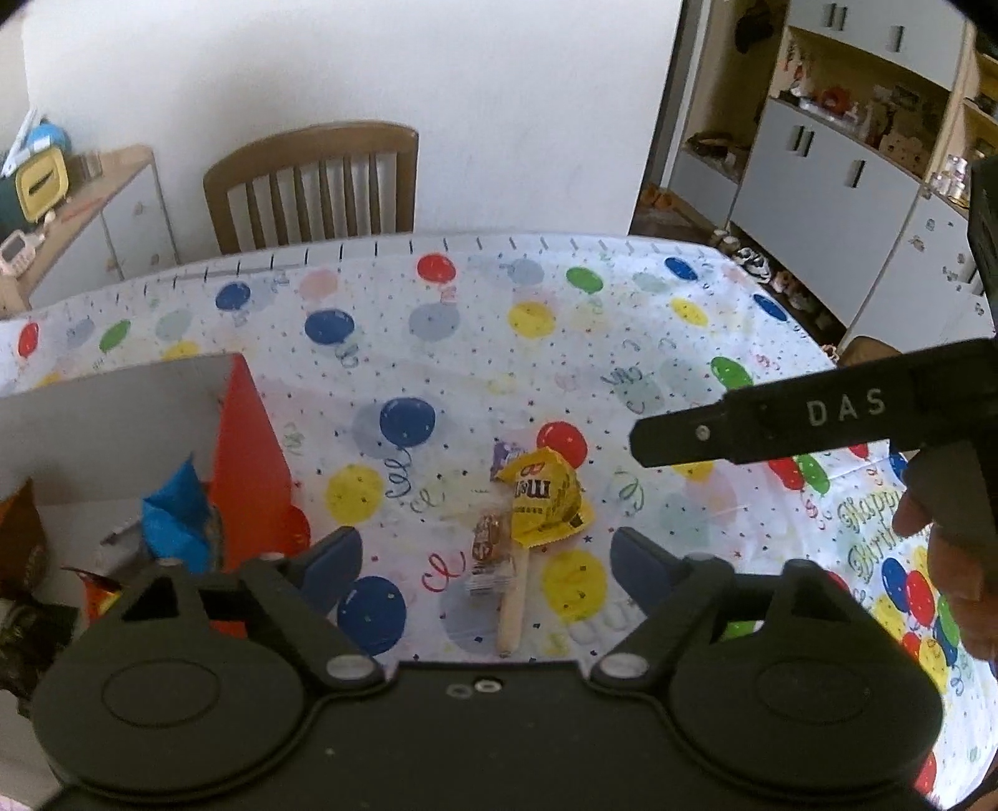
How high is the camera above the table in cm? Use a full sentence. The lens's height over the table is 24.1cm.
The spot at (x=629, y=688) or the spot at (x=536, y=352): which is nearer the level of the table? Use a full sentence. The one that's lower is the spot at (x=536, y=352).
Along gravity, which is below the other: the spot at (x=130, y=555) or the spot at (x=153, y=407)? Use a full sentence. Of the spot at (x=130, y=555) and the spot at (x=153, y=407), the spot at (x=130, y=555) is lower.
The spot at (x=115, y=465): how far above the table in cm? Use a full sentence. Relative to the table, the height of the spot at (x=115, y=465) is 3.5cm.
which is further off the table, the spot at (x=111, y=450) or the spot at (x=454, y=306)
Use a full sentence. The one that's higher is the spot at (x=111, y=450).
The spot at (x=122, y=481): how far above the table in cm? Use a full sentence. Measured up from the table, the spot at (x=122, y=481) is at 2.0cm.
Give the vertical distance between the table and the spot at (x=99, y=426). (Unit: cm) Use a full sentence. Relative to the table, the height of the spot at (x=99, y=426) is 6.9cm.
